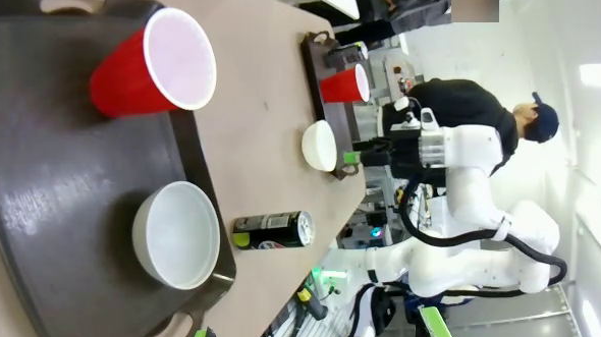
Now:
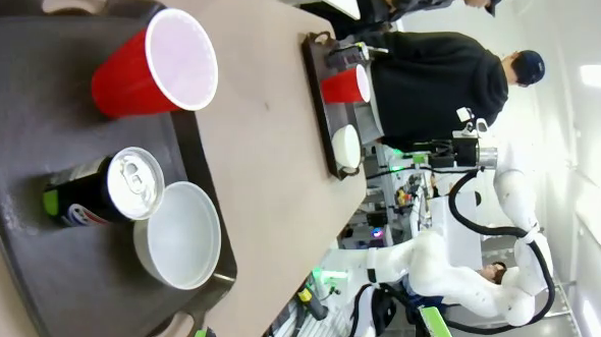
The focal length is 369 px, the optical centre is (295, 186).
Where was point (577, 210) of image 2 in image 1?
[576, 209]
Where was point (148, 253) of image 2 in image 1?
[147, 253]
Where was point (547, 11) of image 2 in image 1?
[546, 11]
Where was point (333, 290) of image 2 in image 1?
[332, 290]
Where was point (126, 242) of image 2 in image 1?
[125, 243]
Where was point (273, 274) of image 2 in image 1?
[272, 274]
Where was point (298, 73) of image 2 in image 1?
[297, 73]
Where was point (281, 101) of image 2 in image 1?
[280, 100]
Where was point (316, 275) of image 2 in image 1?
[315, 275]
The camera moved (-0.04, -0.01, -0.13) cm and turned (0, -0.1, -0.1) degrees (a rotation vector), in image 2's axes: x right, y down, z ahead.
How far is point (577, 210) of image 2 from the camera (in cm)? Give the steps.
In image 1: (576, 209)
Lens distortion: too large to triangulate
Depth ≈ 299.9 cm
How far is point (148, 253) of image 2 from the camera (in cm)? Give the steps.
In image 1: (147, 253)
Lens distortion: too large to triangulate
Depth ≈ 34.7 cm
